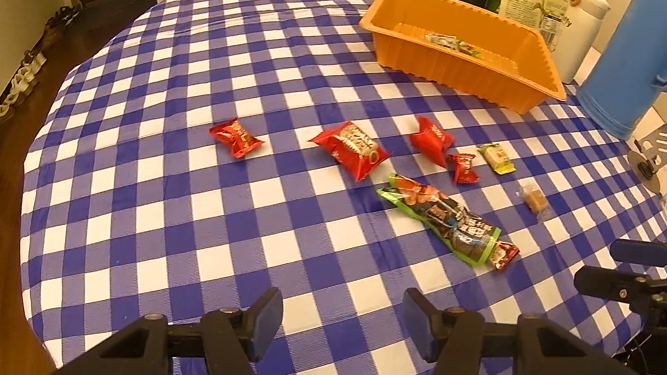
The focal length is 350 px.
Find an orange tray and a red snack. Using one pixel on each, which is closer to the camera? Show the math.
Orange tray: pixel (420, 14), depth ≈ 49.3 cm
Red snack: pixel (346, 142), depth ≈ 30.2 cm
Comparison: 30.2 < 49.3
Closer: red snack
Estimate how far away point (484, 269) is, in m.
0.28
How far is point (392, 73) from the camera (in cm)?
41.7
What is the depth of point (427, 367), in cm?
23.2
